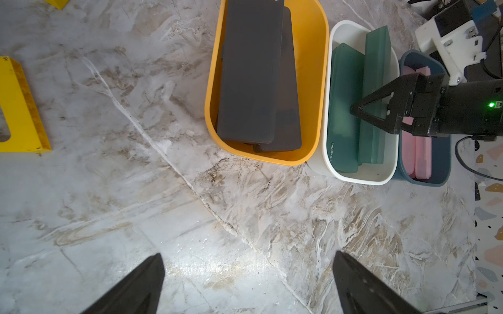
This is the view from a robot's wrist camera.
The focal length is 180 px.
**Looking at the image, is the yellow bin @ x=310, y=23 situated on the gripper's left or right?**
right

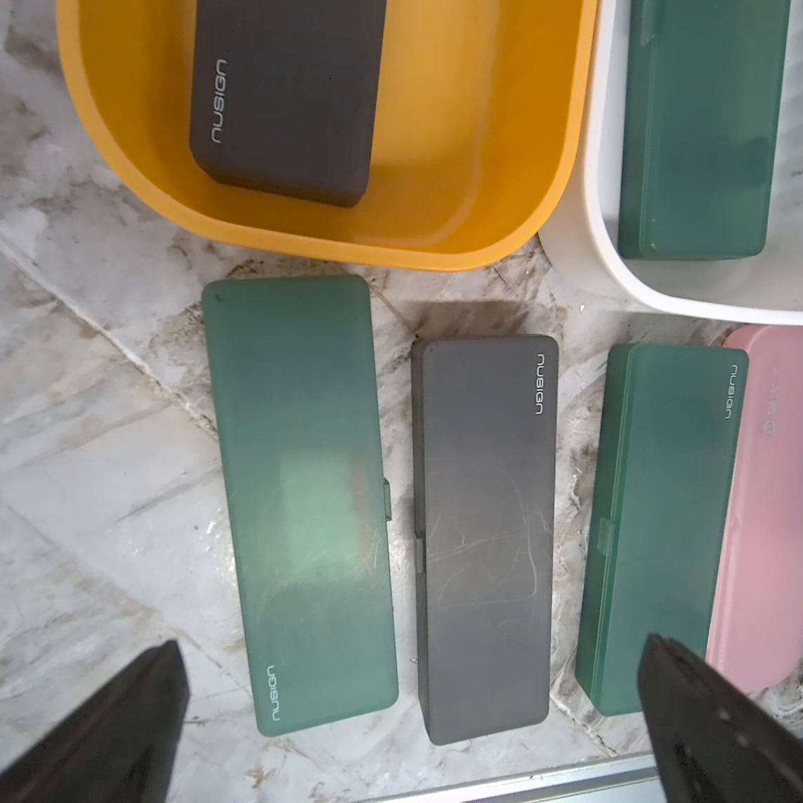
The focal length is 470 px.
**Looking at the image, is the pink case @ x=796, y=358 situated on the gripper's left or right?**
right

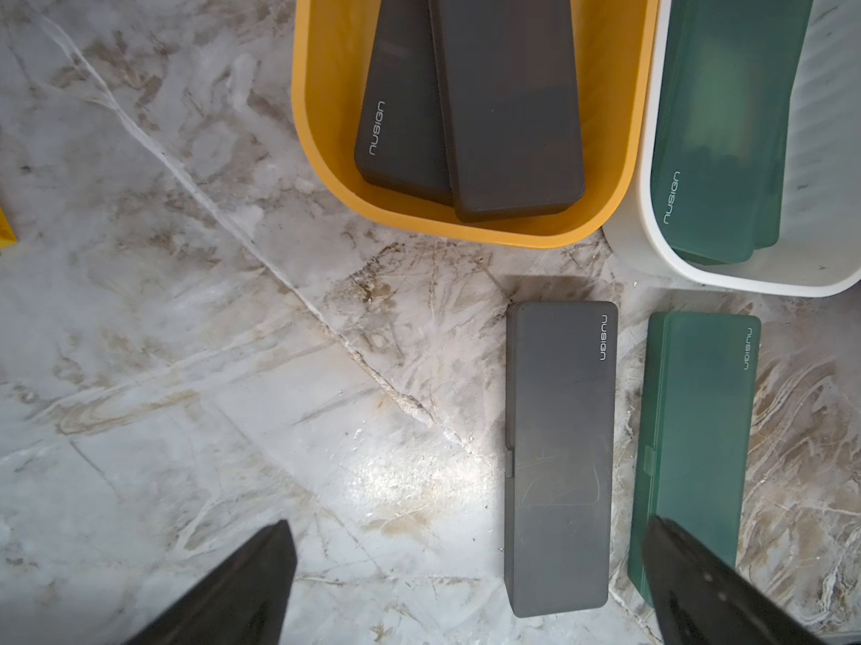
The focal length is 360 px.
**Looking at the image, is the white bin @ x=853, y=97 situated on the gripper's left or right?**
right

